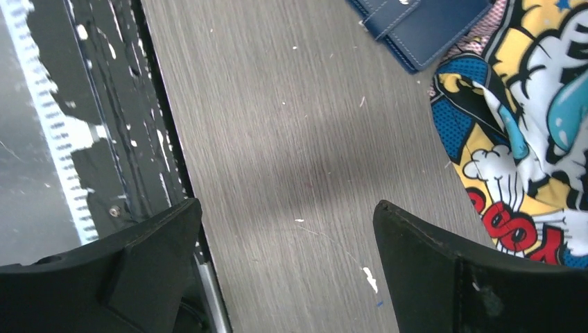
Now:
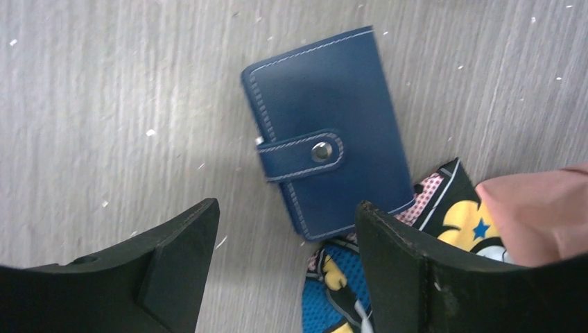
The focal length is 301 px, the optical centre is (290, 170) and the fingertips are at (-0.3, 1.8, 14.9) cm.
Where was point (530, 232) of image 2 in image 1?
out of view
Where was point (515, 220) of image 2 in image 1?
out of view
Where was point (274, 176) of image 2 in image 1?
[380, 32]
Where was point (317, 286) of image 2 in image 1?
[442, 104]
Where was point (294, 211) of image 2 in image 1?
[401, 53]
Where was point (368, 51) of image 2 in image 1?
out of view
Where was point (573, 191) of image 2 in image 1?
out of view
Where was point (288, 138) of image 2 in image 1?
[380, 3]
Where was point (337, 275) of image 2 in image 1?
[452, 77]
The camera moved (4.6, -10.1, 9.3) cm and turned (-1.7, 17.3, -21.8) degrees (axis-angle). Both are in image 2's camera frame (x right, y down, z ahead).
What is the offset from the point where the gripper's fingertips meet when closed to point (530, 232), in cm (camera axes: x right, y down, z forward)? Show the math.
In image 1: out of view, so can't triangulate
Depth by eye ≈ 17.3 cm
Right of the camera ≈ 14.0 cm
Down from the camera ≈ 3.6 cm
Offset = (right, down, depth) - fingertips = (14.0, 3.6, 17.3) - (-0.3, 1.8, 14.9) = (14.3, 1.8, 2.4) cm
Would the fingertips close on that exact spot? no
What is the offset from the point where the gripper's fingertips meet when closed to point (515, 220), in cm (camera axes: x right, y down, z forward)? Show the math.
In image 1: out of view, so can't triangulate
Depth by eye ≈ 18.1 cm
Right of the camera ≈ 13.7 cm
Down from the camera ≈ 3.1 cm
Offset = (right, down, depth) - fingertips = (13.7, 3.1, 18.1) - (-0.3, 1.8, 14.9) = (14.0, 1.3, 3.2) cm
Would the fingertips close on that exact spot? no
